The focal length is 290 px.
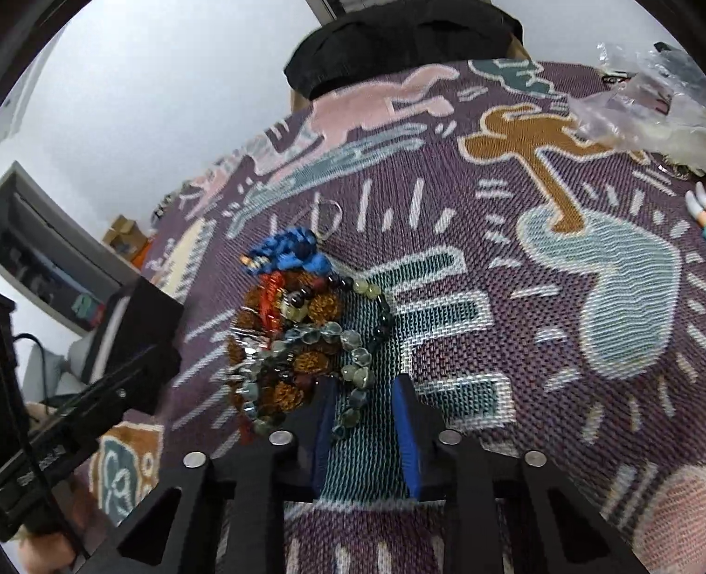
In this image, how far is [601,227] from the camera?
0.393ft

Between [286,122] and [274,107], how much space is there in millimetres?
1329

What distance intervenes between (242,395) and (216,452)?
0.06m

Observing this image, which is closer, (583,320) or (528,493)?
(528,493)

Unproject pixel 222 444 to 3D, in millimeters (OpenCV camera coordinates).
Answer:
(-84, 96, 147)

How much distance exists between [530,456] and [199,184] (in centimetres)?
55.2

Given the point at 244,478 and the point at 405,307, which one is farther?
the point at 405,307

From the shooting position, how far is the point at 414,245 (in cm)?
17.1

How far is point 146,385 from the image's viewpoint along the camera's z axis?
0.11 meters

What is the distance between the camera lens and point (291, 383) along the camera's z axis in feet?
0.43

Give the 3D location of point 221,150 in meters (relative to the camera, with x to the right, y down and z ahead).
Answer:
(-0.841, -0.886, 1.556)

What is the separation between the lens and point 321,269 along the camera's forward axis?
0.15 m

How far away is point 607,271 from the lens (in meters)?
0.11

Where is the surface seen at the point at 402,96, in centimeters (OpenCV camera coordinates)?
(6.0, -24.7, 30.8)

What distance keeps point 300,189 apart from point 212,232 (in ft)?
0.43

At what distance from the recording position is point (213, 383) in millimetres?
179

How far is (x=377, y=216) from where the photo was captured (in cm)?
20.1

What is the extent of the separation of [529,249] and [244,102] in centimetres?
174.4

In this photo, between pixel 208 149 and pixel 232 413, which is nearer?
pixel 232 413

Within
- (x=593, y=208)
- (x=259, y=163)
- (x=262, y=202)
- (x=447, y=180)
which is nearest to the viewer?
(x=593, y=208)

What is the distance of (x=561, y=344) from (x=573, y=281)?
0.119ft

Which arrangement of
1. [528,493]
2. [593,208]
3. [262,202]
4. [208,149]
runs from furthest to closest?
[208,149]
[262,202]
[593,208]
[528,493]

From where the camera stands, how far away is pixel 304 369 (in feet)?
0.43
